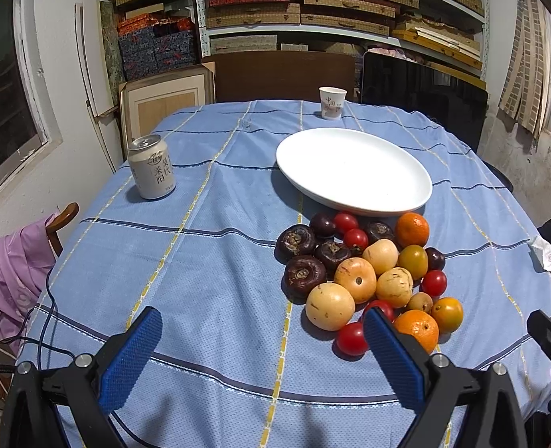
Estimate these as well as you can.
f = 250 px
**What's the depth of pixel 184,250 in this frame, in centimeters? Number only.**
27.6

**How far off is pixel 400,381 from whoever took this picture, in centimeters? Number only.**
6.6

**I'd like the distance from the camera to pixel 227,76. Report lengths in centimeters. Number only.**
124.1

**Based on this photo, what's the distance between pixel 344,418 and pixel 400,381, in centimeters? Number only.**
12.1

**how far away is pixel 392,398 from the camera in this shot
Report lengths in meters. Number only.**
0.149

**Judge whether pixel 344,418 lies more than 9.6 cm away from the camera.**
Yes.

